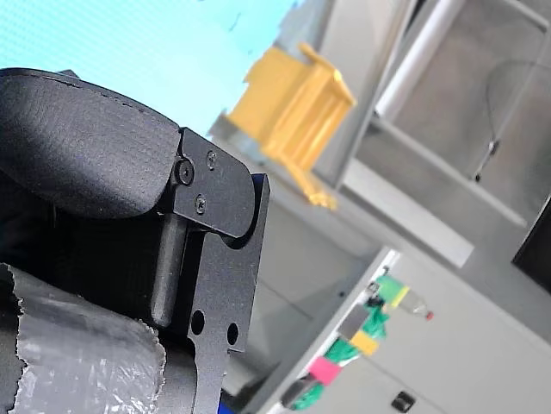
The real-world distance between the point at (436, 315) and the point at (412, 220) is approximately 0.4m.
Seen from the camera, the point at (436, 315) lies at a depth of 1.8m.
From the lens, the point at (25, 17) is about 0.3m away.
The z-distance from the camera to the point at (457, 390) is 1.7m.
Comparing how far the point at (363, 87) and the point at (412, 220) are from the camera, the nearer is the point at (363, 87).
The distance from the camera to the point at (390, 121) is 2.1m.
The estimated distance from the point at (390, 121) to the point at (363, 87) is 0.4m.
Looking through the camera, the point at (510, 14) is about 2.1m away.
